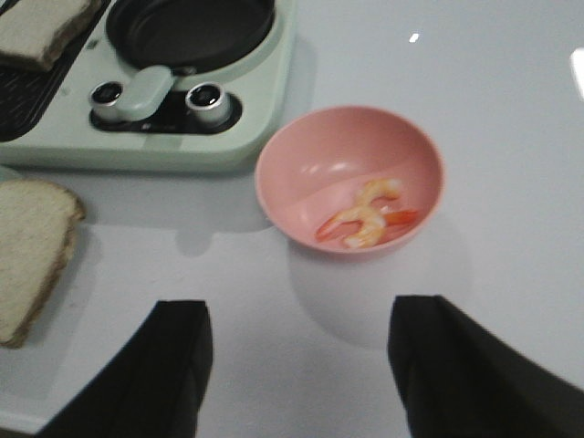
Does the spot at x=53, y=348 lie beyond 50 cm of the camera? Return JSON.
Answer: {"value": false}
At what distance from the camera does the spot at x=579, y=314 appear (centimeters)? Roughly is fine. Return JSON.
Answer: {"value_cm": 30}
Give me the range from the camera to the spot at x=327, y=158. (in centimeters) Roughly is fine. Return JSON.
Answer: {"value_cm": 37}
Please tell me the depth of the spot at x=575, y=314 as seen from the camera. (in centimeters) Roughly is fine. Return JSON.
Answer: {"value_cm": 30}
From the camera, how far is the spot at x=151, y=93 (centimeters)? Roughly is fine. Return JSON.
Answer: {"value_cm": 33}
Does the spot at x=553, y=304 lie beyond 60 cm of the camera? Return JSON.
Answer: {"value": false}
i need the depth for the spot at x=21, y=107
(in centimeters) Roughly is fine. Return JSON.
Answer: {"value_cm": 41}
